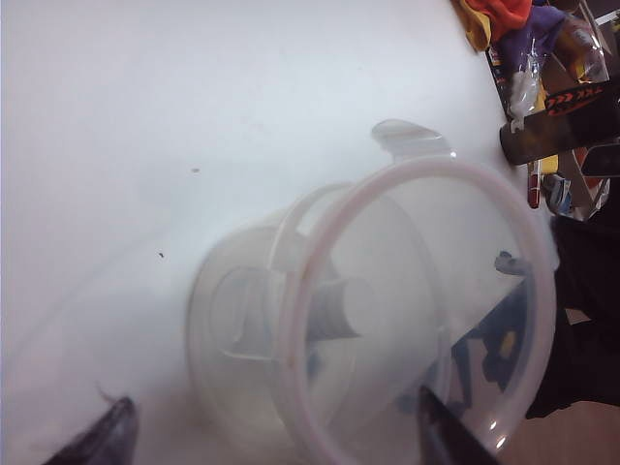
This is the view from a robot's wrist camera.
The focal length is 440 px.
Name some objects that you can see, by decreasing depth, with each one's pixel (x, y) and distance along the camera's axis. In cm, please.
clear plastic bag: [577, 46]; 79.0 cm
purple cloth: [542, 26]; 76.9 cm
clear plastic bag: [525, 82]; 74.7 cm
yellow cloth: [477, 25]; 69.4 cm
dark brown bottle: [543, 135]; 66.8 cm

